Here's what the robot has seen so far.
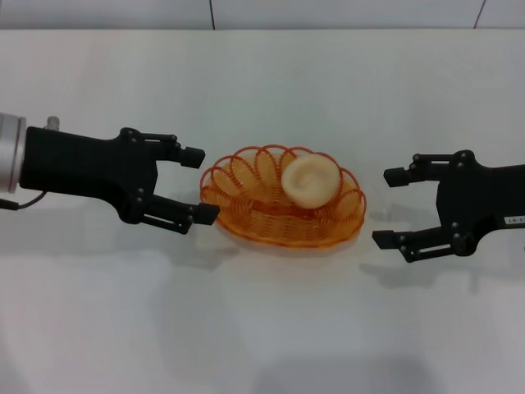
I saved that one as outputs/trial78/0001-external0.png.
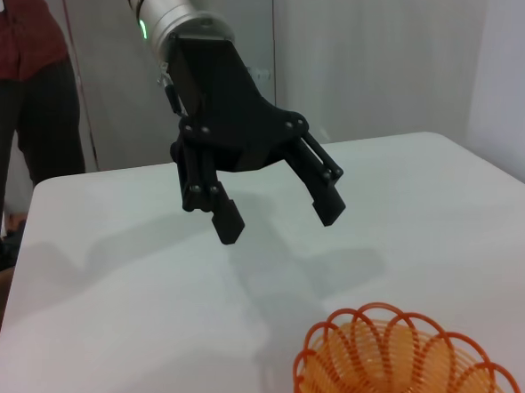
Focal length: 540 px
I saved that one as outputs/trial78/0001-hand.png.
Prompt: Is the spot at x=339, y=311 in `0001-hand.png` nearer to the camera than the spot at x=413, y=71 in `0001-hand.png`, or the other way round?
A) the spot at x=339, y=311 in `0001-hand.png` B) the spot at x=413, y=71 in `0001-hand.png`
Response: A

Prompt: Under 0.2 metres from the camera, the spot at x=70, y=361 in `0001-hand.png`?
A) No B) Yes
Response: A

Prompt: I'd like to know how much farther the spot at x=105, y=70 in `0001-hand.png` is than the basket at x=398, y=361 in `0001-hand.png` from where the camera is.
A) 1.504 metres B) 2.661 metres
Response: A

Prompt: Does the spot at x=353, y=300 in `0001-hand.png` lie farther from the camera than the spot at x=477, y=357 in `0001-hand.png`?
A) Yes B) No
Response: A

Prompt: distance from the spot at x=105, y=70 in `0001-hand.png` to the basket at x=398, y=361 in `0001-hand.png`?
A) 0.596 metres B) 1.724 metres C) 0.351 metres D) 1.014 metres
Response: B

